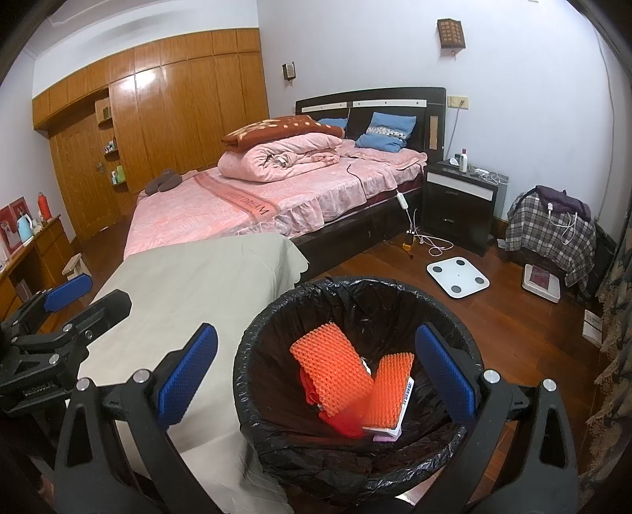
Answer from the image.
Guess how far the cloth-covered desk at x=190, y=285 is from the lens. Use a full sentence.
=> Seen from the camera, the cloth-covered desk at x=190, y=285 lies at a depth of 1.6 feet.
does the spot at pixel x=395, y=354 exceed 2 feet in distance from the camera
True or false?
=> false
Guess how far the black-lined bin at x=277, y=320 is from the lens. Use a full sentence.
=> The camera sees the black-lined bin at x=277, y=320 at a depth of 1.2 feet.
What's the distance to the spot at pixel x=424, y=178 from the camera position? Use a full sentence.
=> The spot at pixel x=424, y=178 sits 4.6 feet from the camera.
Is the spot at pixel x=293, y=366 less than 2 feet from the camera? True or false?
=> true
